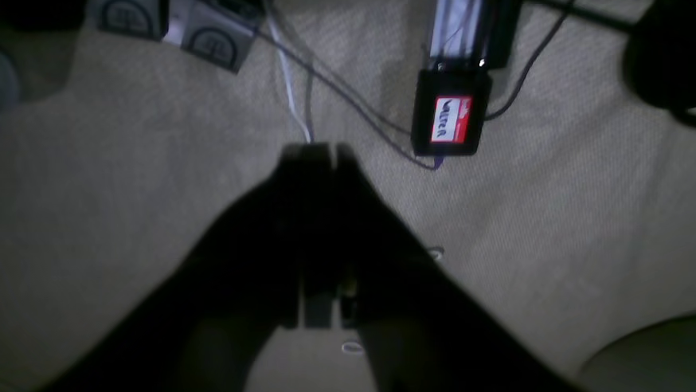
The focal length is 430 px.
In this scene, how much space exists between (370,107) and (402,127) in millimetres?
72

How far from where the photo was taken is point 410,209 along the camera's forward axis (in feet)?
3.029

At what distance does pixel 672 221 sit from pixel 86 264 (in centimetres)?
127.5

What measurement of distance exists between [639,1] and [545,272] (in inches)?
22.58

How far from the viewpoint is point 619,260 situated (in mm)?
996

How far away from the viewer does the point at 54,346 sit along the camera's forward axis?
1134mm

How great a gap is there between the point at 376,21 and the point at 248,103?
0.255 metres

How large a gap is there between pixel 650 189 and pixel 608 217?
9.0 cm

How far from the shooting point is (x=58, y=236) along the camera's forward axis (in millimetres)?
913

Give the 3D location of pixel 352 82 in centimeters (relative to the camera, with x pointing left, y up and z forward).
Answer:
(-0.6, 19.6, 75.1)

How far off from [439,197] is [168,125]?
54.9cm

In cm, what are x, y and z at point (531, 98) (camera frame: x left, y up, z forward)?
(-31.8, 17.1, 78.0)

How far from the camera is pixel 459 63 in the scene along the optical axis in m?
0.708

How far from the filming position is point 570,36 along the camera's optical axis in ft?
2.359

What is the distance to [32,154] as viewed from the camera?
79.8cm

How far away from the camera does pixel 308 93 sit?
769mm

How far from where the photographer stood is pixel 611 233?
3.123 ft

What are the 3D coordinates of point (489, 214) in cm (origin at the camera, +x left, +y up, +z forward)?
(-29.2, -3.9, 92.9)
